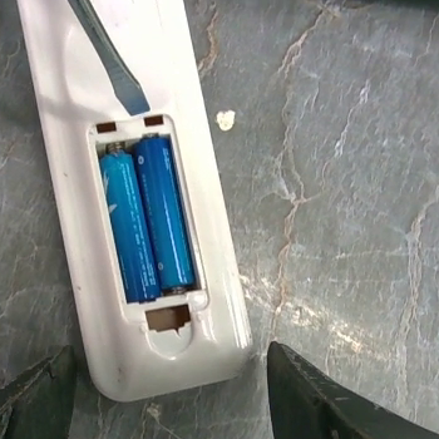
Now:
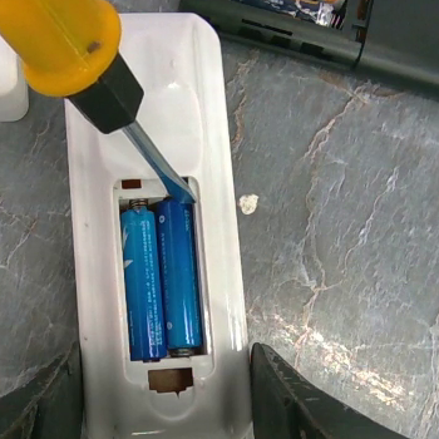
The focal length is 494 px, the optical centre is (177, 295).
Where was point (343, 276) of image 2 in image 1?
[321, 188]
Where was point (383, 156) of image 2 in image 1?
[355, 68]
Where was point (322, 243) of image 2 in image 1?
[300, 157]
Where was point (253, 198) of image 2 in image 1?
[231, 114]
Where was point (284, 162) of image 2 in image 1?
[258, 77]
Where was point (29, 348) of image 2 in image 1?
[16, 271]
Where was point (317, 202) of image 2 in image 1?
[293, 116]
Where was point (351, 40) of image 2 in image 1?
out of view
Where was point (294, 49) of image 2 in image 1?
out of view
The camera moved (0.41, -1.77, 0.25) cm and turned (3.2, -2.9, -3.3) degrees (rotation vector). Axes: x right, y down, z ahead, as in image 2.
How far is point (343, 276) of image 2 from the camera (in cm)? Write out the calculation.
In image 1: (321, 188)
Lens distortion: small
With the camera's turn undone = (321, 188) rotated by (-3.2, 2.9, 3.3) degrees = (352, 224)
Disparity in y = 224 - 276 = -52 px
Pixels from centre = 224 - 295 = -71 px
Depth = (focal length * move down - pixels from centre * move ahead) / disparity = (494 * (-1.77) - (-71) * 0.25) / (-52) = (-874.38 - (-17.75)) / (-52) = -856.63 / (-52) = 16.5 cm
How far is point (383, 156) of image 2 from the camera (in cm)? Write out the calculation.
In image 1: (355, 68)
Lens distortion: small
With the camera's turn undone = (355, 68) rotated by (-3.2, 2.9, 3.3) degrees = (391, 108)
Disparity in y = 108 - 156 = -48 px
Pixels from centre = 108 - 295 = -187 px
Depth = (focal length * move down - pixels from centre * move ahead) / disparity = (494 * (-1.77) - (-187) * 0.25) / (-48) = (-874.38 - (-46.75)) / (-48) = -827.63 / (-48) = 17.2 cm
